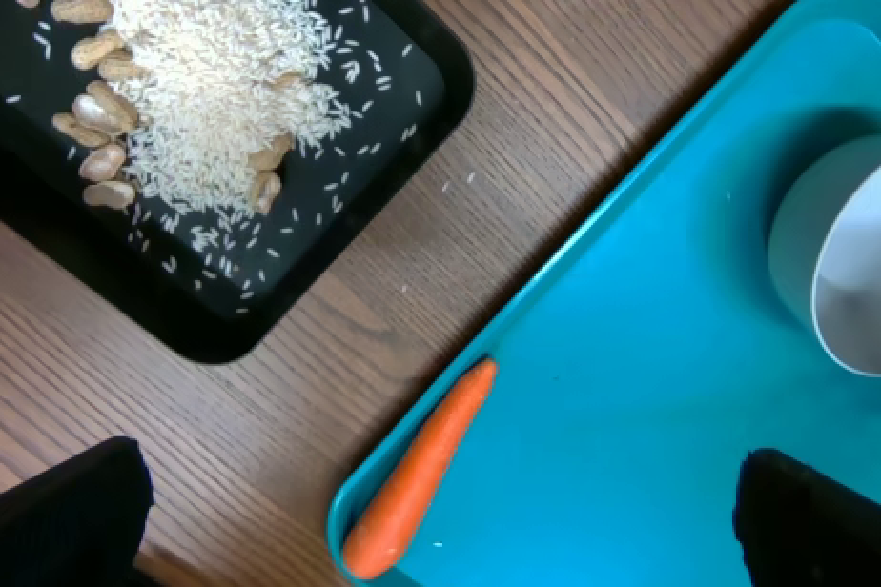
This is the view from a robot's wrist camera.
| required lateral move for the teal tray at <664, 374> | Right |
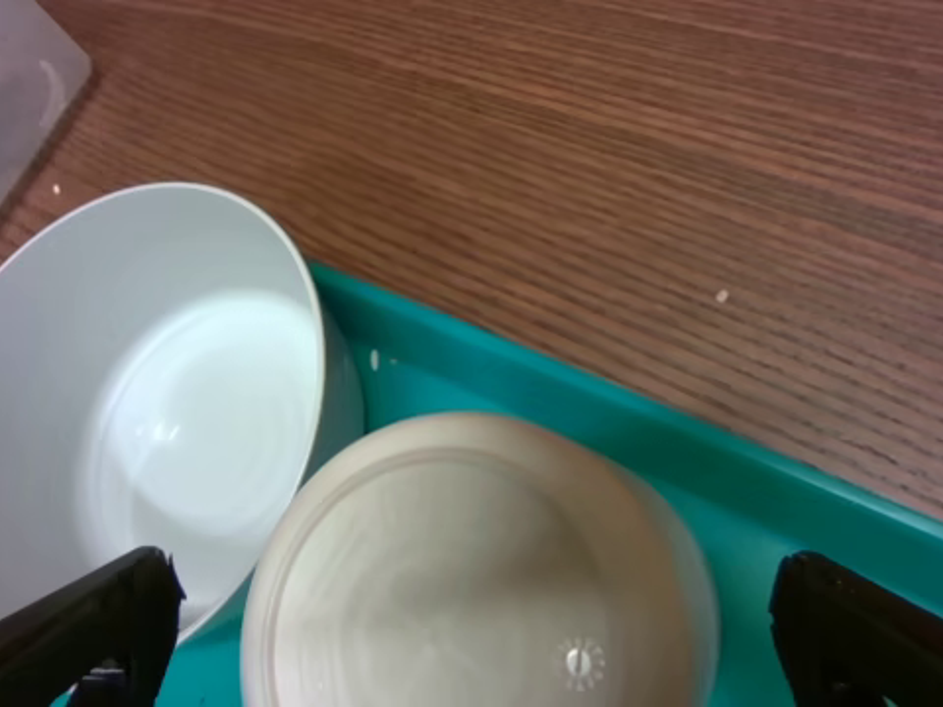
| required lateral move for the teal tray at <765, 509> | Right |
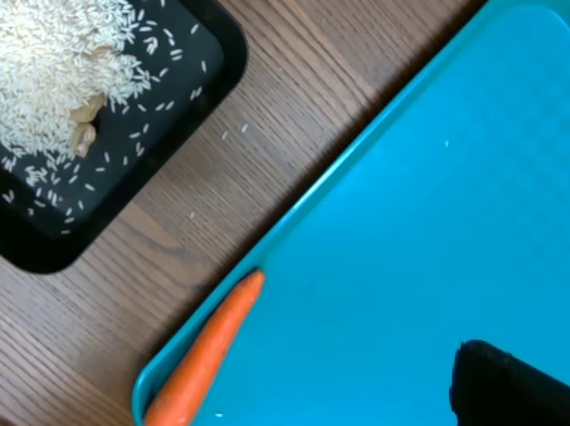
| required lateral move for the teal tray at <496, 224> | Right |
